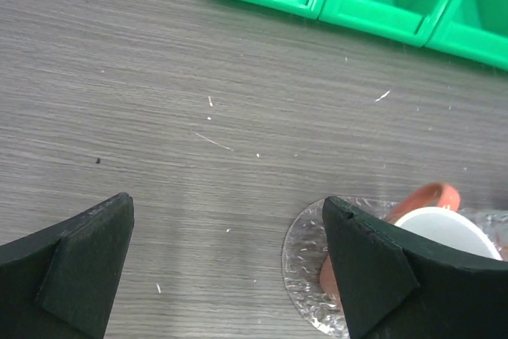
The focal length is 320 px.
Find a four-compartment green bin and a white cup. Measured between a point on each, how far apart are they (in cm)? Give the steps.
Four-compartment green bin: pixel (478, 21), depth ≈ 36.1 cm
White cup: pixel (434, 222), depth ≈ 19.0 cm
Gap across the image ≈ 25.4 cm
Depth gap = 36.1 - 19.0 = 17.1 cm
Distance = sqrt(gap across the image^2 + depth gap^2) = sqrt(25.4^2 + 17.1^2) = 30.6 cm
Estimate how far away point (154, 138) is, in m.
0.277
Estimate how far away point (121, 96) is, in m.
0.283
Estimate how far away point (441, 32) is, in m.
0.329
